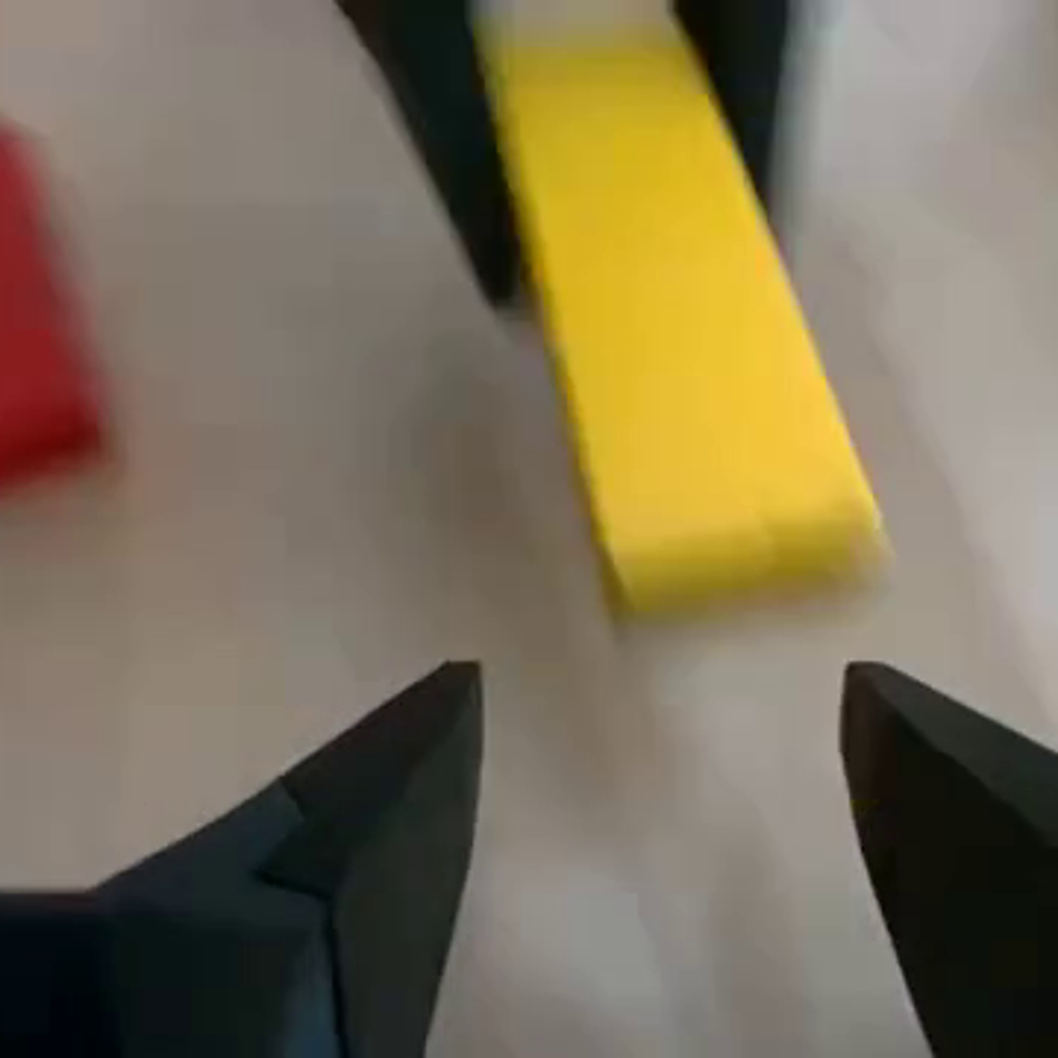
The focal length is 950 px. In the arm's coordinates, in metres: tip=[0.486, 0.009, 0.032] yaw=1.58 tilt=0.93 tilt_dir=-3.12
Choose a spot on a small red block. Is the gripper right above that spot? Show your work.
Small red block: at (10, 386)
Going straight down, the gripper lands at: (663, 693)
Error right in the image ≈ -0.099 m
Error up in the image ≈ 0.056 m
Image right, in the arm's axes = (cos(yaw), sin(yaw)) = (cos(1.58), sin(1.58)) = (-0.009, 1.000)
Image up, in the arm's axes = (-sin(yaw), cos(yaw)) = (-1.000, -0.009)
Move = error right * image right + error up * image up = -0.099 * (-0.009, 1.000) + 0.056 * (-1.000, -0.009) = (-0.055, -0.100) m
New position = tip + move = (0.486, 0.009) + (-0.055, -0.100) = (0.431, -0.091) m
Distance to move = sqrt((-0.055)^2 + (-0.100)^2) = 0.114 m
Lined up (within 0.02 m)? 0.114 >= 0.02, so no
